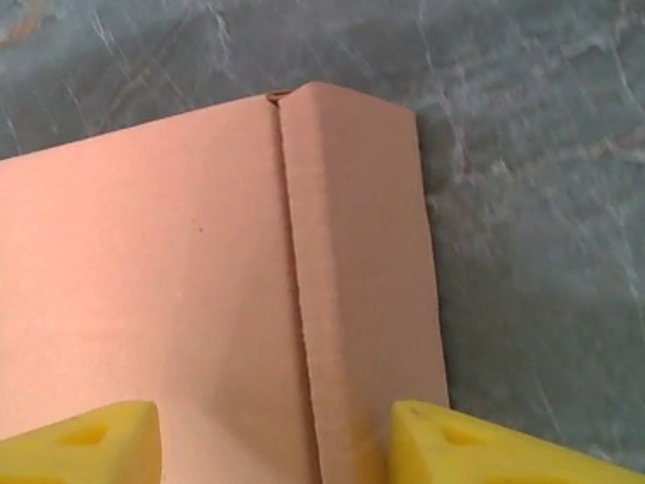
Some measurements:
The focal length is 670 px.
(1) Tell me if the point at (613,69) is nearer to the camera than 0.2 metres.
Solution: yes
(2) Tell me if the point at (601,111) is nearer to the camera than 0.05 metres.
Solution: no
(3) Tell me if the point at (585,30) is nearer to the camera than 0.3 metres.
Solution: yes
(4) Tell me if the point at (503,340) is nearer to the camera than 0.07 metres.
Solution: no
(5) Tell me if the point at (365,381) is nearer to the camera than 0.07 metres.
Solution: no
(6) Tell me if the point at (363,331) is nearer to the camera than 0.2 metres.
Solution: yes
